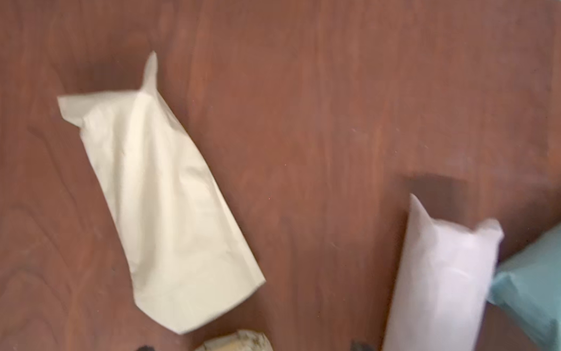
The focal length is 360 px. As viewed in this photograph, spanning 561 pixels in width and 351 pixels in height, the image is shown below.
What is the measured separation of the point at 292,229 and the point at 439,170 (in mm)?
143

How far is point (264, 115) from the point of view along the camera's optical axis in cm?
28.7

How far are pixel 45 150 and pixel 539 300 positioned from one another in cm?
38.2

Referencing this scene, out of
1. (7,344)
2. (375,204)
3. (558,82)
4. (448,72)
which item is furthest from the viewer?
(558,82)

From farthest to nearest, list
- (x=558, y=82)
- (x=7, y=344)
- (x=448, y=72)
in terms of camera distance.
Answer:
(x=558, y=82), (x=448, y=72), (x=7, y=344)

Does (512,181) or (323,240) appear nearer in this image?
(323,240)

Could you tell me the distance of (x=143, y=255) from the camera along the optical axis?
0.779 feet

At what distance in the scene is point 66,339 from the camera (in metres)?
0.245

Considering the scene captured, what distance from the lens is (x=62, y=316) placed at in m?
0.245

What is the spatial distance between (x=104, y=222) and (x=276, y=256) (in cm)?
13.1

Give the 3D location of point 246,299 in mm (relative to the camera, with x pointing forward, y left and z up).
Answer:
(278, 27, -88)

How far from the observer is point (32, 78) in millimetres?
243

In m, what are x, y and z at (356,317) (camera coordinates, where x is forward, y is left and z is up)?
(0.302, -0.060, -0.107)

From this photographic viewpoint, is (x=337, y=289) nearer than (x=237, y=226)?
No

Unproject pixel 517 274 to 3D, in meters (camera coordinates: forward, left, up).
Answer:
(0.305, -0.188, -0.073)

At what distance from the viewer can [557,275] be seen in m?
0.298

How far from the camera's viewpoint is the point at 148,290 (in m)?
0.238

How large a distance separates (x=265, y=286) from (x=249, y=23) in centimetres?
19.7

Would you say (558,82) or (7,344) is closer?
(7,344)

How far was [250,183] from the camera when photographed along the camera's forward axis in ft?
0.926

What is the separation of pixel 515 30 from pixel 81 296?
1.430ft

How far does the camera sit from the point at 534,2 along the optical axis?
362 mm

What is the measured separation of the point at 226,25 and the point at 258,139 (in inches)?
3.55
